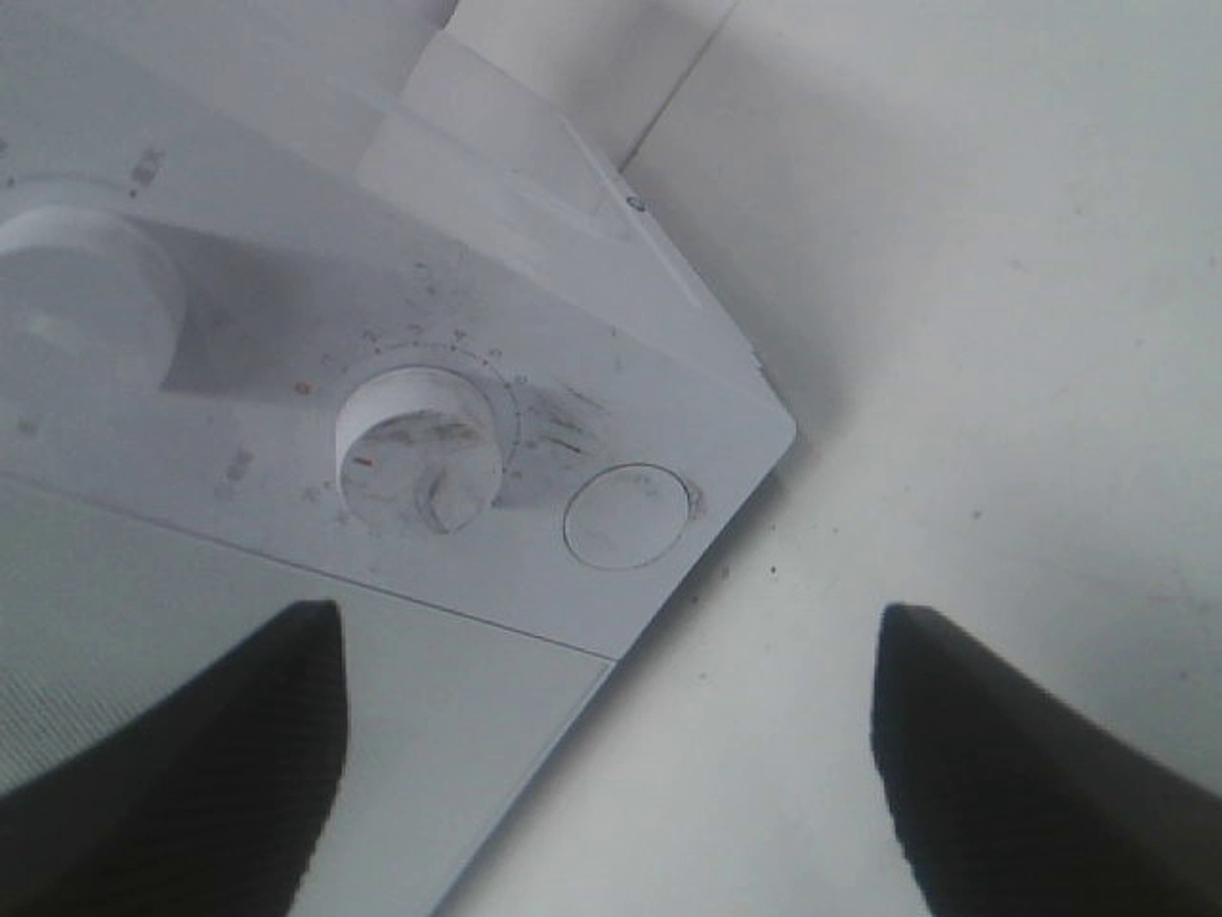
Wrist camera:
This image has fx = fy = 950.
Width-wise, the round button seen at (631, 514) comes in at 3.5 centimeters.
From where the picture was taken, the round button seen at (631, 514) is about 25.6 centimeters away.
